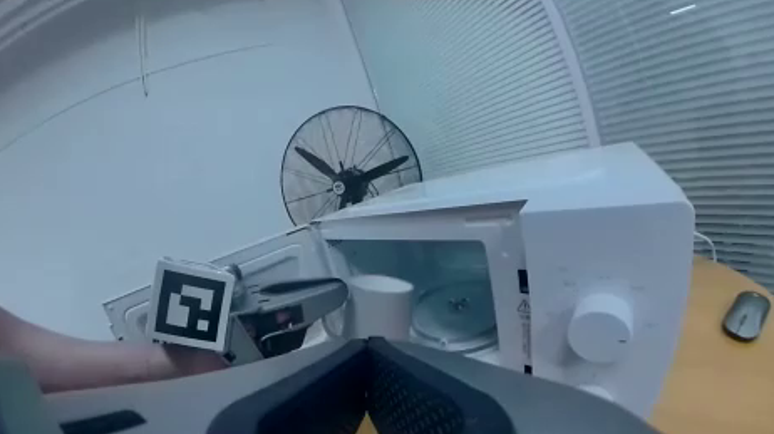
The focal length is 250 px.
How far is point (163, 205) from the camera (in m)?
1.280
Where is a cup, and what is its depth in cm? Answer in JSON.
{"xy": [377, 304], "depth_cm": 26.8}
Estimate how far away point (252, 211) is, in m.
1.443
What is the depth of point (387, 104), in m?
1.354
